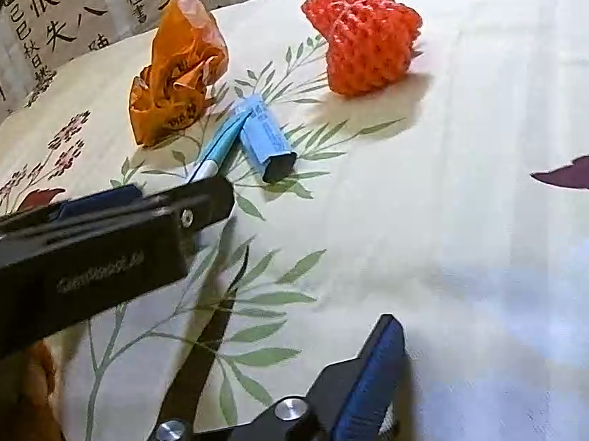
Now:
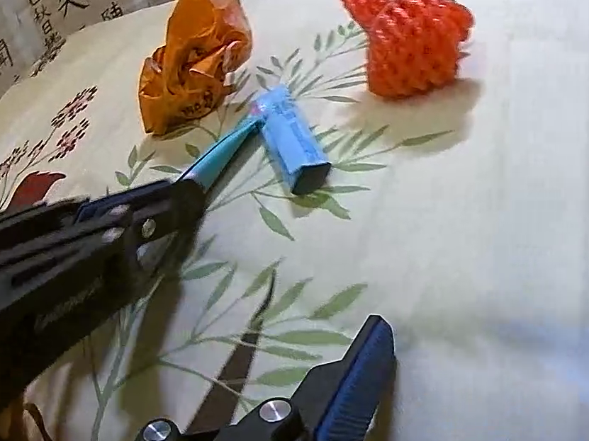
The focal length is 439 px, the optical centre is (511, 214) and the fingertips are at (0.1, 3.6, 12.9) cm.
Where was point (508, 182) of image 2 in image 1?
[453, 159]
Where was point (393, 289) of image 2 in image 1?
[347, 251]
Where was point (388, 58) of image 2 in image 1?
[344, 59]
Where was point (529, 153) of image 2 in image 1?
[474, 132]
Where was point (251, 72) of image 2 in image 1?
[229, 85]
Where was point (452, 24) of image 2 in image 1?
[401, 25]
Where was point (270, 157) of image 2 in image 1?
[246, 155]
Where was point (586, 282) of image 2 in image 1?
[518, 236]
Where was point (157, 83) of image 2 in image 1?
[145, 98]
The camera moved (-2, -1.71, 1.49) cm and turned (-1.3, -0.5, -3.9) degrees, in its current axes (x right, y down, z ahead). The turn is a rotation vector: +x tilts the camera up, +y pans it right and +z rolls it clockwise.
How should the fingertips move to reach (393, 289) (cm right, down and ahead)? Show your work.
In image 1: (347, 251)
Lens distortion: small
Without the rotation = (347, 251) rotated by (1.3, 0.5, 3.9) degrees = (350, 230)
Parallax in y = 230 - 289 = -59 px
Pixels from centre = 230 - 214 = 16 px
Depth = (focal length * move down - pixels from centre * move ahead) / parallax = (439 * (-1.71) - 16 * 1.49) / (-59) = (-750.69 - 23.84) / (-59) = -774.53 / (-59) = 13.1 cm
Right of the camera ≈ -3.7 cm
Down from the camera ≈ 2.3 cm
From the fingertips = (right, down, depth) - fingertips = (-3.7, 2.3, 13.1) - (0.1, 3.6, 12.9) = (-3.8, -1.3, 0.2) cm
Would closing now pinch that exact spot? maybe
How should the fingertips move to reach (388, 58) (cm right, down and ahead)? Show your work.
In image 1: (344, 59)
Lens distortion: too large to triangulate
Depth by eye ≈ 17.2 cm
Right of the camera ≈ -5.2 cm
Down from the camera ≈ -6.6 cm
From the fingertips = (right, down, depth) - fingertips = (-5.2, -6.6, 17.2) - (0.1, 3.6, 12.9) = (-5.3, -10.2, 4.3) cm
Would closing now pinch that exact spot? no
